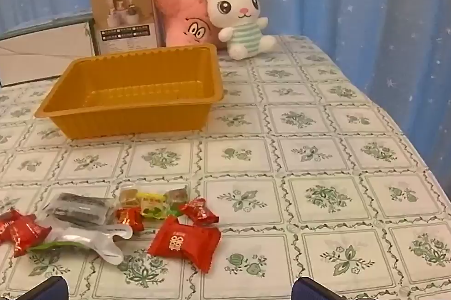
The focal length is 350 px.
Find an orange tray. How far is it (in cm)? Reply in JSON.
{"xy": [161, 90], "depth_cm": 60.3}
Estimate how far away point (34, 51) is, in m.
0.700
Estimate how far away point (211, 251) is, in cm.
32.1
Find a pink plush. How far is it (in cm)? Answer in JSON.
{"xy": [184, 11], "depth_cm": 67.1}
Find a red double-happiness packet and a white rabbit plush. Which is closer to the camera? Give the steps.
Red double-happiness packet: at (194, 243), depth ≈ 31.6 cm
White rabbit plush: at (232, 9), depth ≈ 62.3 cm
Depths: 31.6 < 62.3
Answer: red double-happiness packet
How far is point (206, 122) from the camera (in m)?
0.511
